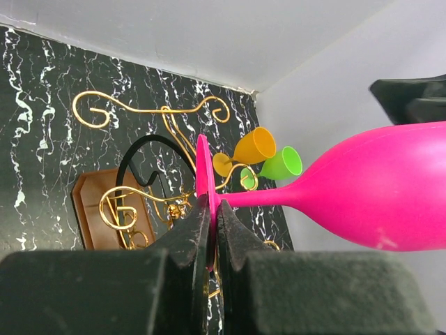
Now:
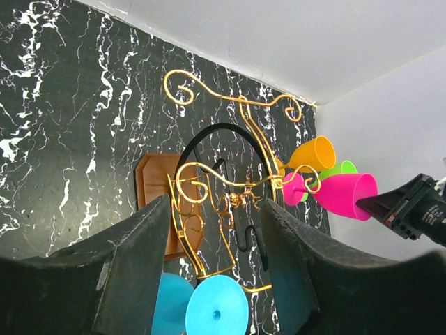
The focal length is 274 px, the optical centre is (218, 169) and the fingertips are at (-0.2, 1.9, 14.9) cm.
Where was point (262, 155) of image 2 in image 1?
[190, 163]
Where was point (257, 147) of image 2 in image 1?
[184, 157]
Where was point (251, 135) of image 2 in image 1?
[177, 145]
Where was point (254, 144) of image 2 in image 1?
[181, 154]
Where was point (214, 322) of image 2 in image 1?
out of view
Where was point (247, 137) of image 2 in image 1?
[175, 148]
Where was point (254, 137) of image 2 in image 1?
[179, 147]
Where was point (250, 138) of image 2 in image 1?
[177, 148]
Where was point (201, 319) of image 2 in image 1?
out of view
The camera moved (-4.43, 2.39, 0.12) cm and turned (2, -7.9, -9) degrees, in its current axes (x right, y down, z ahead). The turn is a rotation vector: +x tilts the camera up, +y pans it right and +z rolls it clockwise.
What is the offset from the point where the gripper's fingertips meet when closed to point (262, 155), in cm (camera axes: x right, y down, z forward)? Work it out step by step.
In image 1: (190, 163)
Lens distortion: small
Without the rotation = (190, 163) rotated by (-2, 7.9, 9) degrees = (228, 171)
Parallax in x = 228 - 262 = -34 px
Pixels from centre = 228 - 218 = 10 px
Depth = (focal length · move right - pixels from centre · move ahead) / parallax = (274 · (-4.43) - 10 · 0.12) / (-34) = (-1213.82 - 1.2) / (-34) = -1215.02 / (-34) = 35.7 cm
Right of the camera = (x - centre x) · depth / focal length = (262 - 218) · 35.7 / 274 = 5.7 cm
Down from the camera = (y - centre y) · depth / focal length = (155 - 169) · 35.7 / 274 = -1.8 cm
Offset = (right, down, depth) - fingertips = (5.7, -1.8, 35.7) - (-0.2, 1.9, 14.9) = (5.9, -3.7, 20.8) cm
Would the fingertips close on that exact spot? no
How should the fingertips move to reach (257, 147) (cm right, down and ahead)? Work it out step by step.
In image 1: (184, 157)
Lens distortion: small
Without the rotation = (184, 157) rotated by (-2, 7.9, 9) degrees = (223, 164)
Parallax in x = 223 - 257 = -34 px
Pixels from centre = 223 - 218 = 5 px
Depth = (focal length · move right - pixels from centre · move ahead) / parallax = (274 · (-4.43) - 5 · 0.12) / (-34) = (-1213.82 - 0.6) / (-34) = -1214.42 / (-34) = 35.7 cm
Right of the camera = (x - centre x) · depth / focal length = (257 - 218) · 35.7 / 274 = 5.1 cm
Down from the camera = (y - centre y) · depth / focal length = (147 - 169) · 35.7 / 274 = -2.9 cm
Offset = (right, down, depth) - fingertips = (5.1, -2.9, 35.7) - (-0.2, 1.9, 14.9) = (5.3, -4.8, 20.8) cm
Would the fingertips close on that exact spot? no
